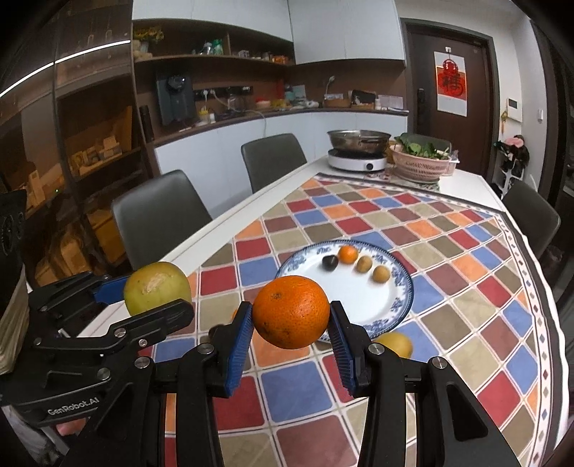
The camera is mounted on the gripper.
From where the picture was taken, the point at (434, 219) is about 47.6 centimeters away.
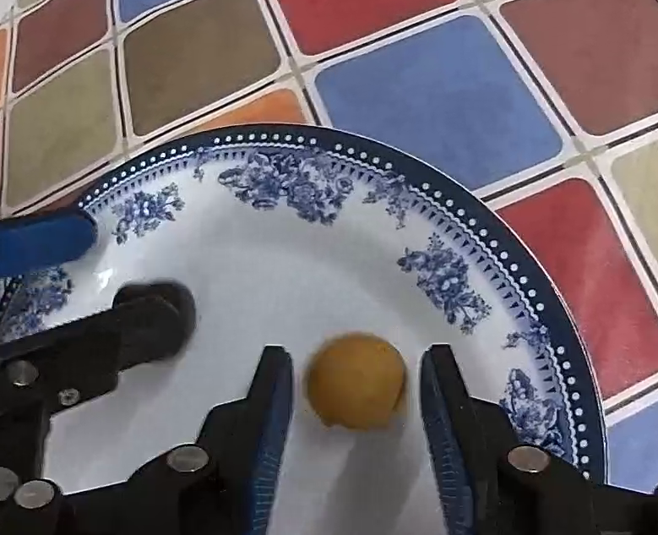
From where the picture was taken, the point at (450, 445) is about 8.6 centimeters away.
